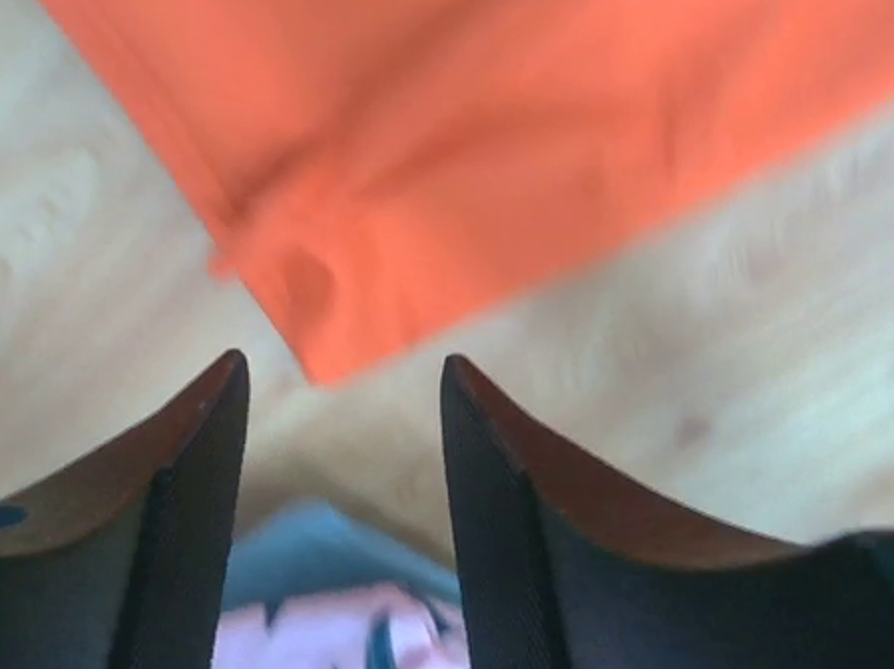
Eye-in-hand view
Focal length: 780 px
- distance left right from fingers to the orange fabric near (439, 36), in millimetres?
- Looks like 33 mm to the right.
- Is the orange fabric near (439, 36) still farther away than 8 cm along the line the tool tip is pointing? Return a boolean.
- true
